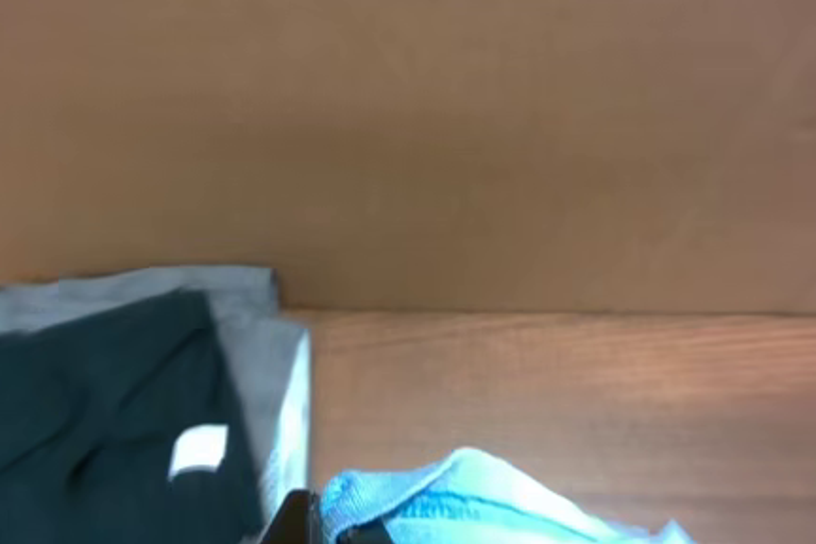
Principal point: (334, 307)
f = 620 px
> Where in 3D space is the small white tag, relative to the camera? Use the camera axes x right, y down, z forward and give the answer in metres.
(-0.087, 0.095, 0.398)
